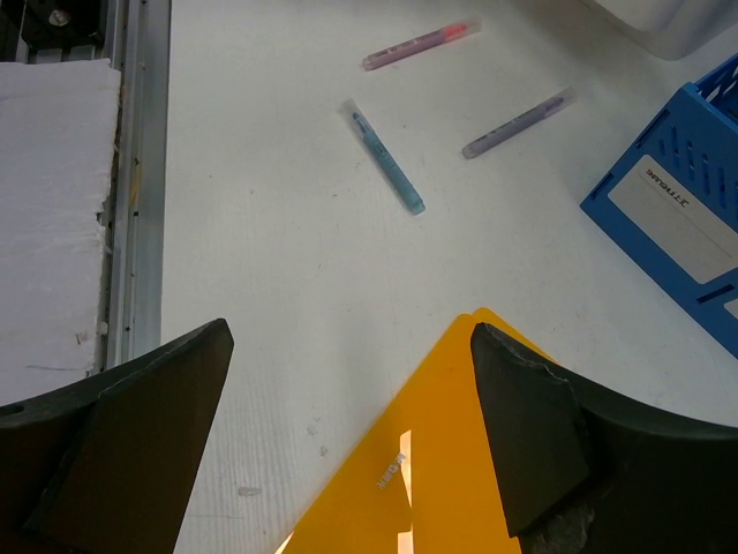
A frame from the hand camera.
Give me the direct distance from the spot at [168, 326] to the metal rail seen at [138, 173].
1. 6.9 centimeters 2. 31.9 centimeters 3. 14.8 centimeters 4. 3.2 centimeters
3
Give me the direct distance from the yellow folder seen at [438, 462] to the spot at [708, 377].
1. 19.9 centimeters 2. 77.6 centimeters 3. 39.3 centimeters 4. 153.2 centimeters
1
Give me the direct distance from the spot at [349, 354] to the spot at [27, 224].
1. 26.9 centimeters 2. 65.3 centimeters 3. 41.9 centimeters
1
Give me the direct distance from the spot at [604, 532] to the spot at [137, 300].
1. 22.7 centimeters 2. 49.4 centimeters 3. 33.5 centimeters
3
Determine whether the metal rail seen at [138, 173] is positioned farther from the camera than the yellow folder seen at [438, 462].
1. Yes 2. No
1
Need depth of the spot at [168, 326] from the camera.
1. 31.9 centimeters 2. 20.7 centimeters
1
